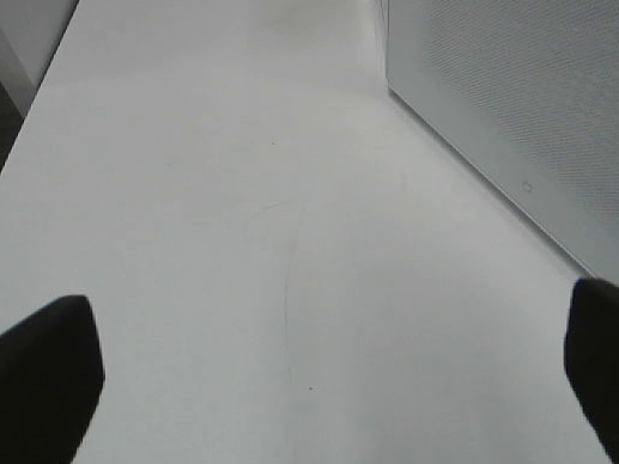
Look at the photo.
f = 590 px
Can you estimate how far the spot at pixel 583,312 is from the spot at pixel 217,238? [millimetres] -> 369 mm
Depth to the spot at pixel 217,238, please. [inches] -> 18.1 in
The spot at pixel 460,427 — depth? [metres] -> 0.358 m
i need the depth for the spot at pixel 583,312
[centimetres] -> 11.3 cm
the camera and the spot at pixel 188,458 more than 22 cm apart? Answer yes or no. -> yes
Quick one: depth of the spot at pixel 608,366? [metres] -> 0.106 m
